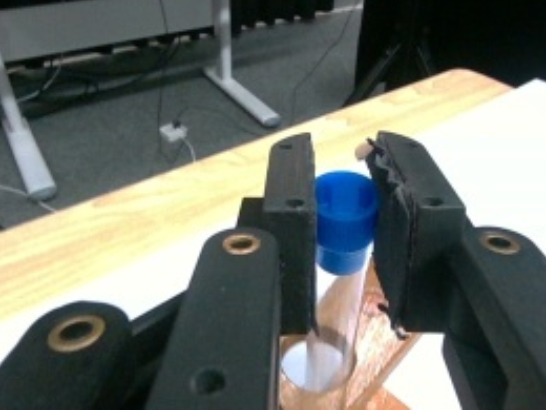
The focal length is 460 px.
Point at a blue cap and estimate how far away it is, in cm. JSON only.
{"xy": [345, 188], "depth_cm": 9.2}
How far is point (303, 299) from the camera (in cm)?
7.7
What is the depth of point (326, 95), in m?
1.79
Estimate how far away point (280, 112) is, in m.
1.65
